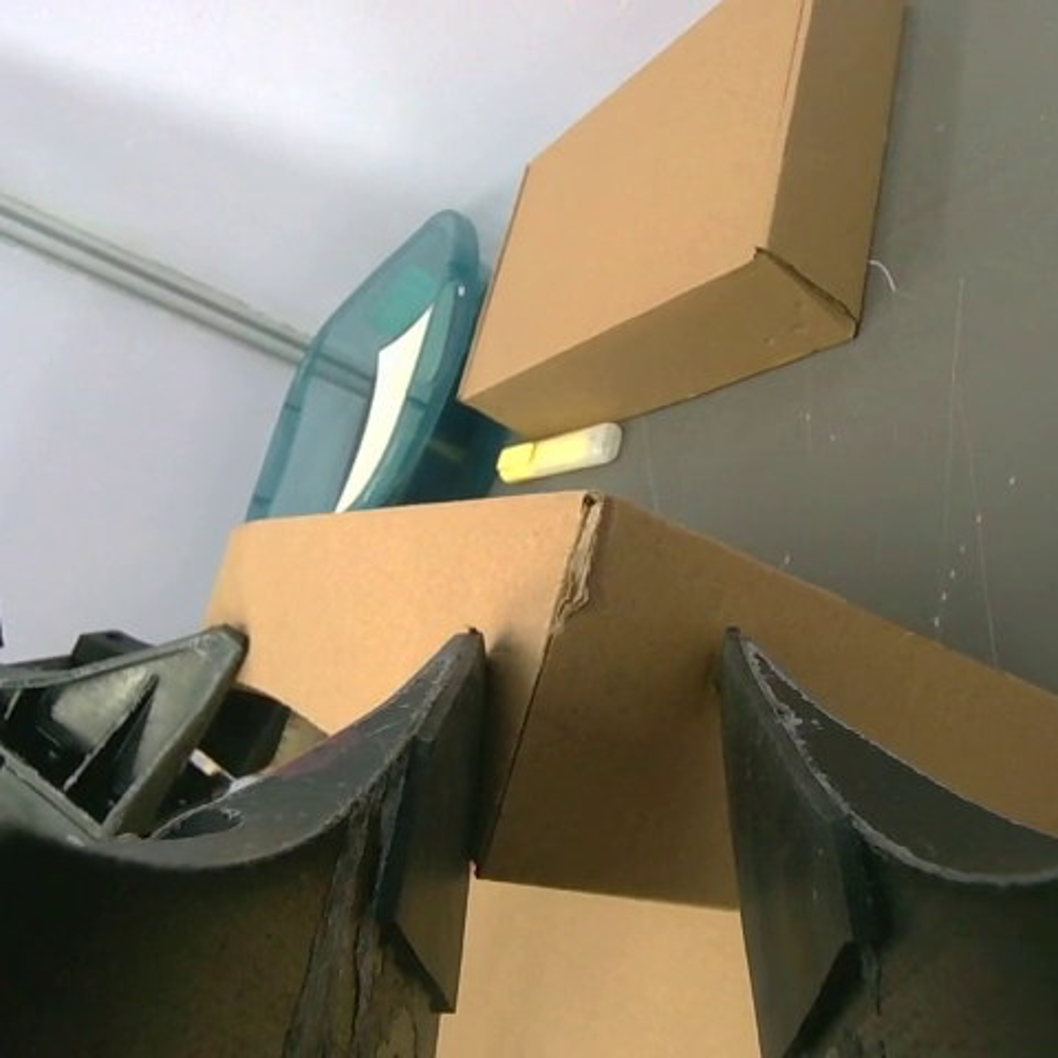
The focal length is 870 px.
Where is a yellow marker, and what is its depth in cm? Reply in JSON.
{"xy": [594, 446], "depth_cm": 48.4}
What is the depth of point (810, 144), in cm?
35.6
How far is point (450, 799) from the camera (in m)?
0.099
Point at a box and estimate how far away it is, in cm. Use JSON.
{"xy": [602, 607], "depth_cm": 13.8}
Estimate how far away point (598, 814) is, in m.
0.137
